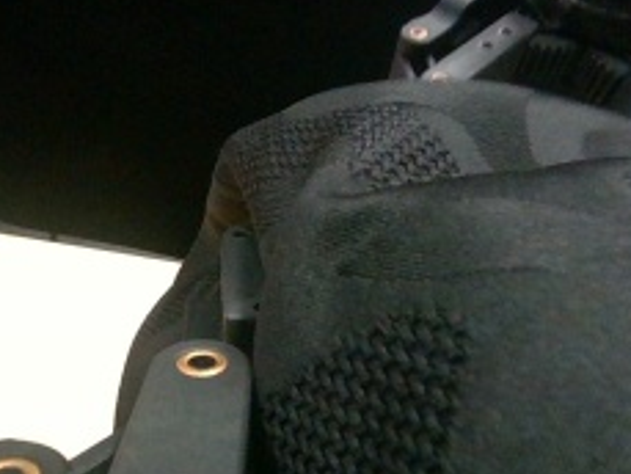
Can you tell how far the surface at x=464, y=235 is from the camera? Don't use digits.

Seven centimetres

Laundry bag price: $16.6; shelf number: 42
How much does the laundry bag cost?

The laundry bag costs $16.6.

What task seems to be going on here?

Handling a piece of clothing or cloth

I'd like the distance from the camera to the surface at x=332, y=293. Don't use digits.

Eight centimetres

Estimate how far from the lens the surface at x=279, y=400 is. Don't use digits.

Seven centimetres

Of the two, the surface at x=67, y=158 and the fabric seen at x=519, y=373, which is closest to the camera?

The fabric seen at x=519, y=373

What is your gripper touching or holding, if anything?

Your gripper appears to be touching a dark grey piece of cloth with textured patches.

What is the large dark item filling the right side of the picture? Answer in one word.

Fabric

